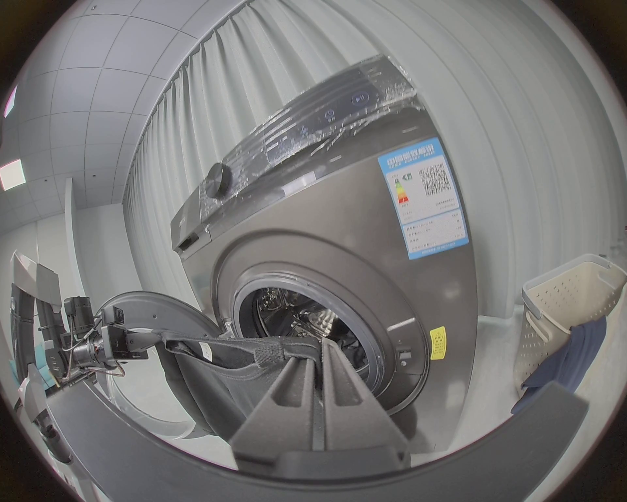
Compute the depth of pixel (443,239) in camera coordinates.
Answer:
14.6 cm.
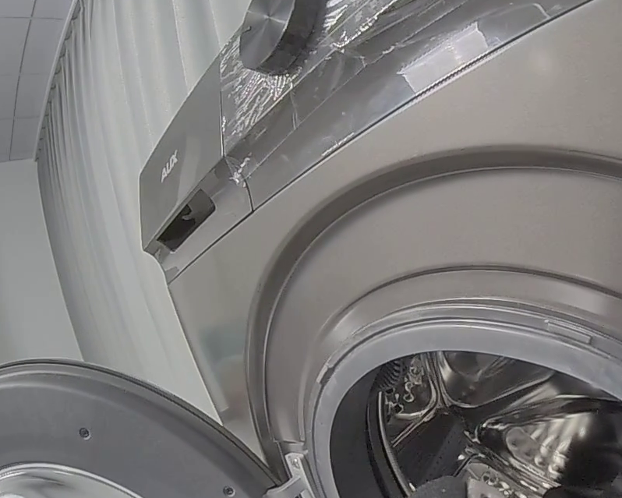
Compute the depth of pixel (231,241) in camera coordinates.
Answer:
30.0 cm.
